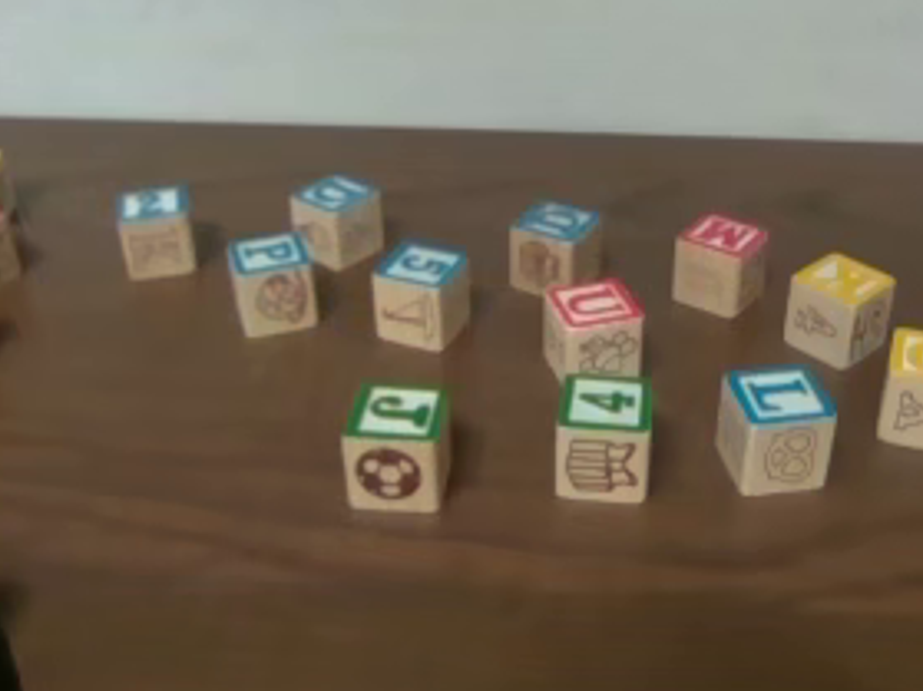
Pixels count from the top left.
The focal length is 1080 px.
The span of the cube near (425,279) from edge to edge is 3.8 cm.
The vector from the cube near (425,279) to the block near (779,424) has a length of 15.0 cm.
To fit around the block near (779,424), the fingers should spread 3.8 cm.
